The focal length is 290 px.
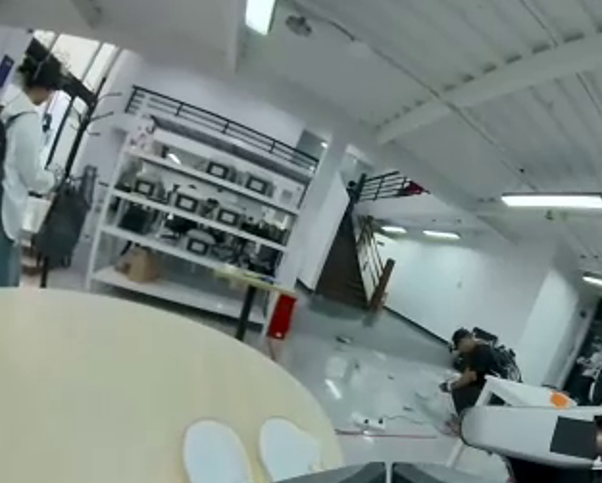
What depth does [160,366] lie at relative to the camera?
61.1 cm

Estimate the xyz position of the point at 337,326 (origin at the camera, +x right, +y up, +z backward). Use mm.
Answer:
(575, -1397, -4708)

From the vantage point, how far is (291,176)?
12.304 ft

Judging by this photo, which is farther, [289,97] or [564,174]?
[289,97]

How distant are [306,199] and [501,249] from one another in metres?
3.741

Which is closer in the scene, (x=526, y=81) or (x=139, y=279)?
(x=526, y=81)

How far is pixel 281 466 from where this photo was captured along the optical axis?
1.211ft

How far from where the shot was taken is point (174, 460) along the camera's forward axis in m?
0.351

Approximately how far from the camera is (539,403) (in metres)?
1.101

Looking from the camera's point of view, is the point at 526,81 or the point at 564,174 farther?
the point at 564,174

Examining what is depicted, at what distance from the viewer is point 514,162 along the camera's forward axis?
2.850m

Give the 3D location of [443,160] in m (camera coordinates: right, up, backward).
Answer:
(1.898, 1.218, -3.817)

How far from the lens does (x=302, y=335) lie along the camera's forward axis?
3751 millimetres

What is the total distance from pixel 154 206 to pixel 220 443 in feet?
10.489

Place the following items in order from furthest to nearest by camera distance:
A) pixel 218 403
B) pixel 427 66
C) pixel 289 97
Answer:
pixel 289 97, pixel 427 66, pixel 218 403

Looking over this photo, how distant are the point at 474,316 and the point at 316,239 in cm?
353.5

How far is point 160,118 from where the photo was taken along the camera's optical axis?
3.293 m

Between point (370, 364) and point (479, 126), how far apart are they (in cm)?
304.5

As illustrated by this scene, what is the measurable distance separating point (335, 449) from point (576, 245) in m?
5.411

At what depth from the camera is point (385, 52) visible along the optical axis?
8.043 ft

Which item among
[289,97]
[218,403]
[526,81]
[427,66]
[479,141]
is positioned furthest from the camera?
[289,97]

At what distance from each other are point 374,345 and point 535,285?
2952mm

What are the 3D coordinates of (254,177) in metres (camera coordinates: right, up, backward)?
(-0.513, 0.700, -3.399)
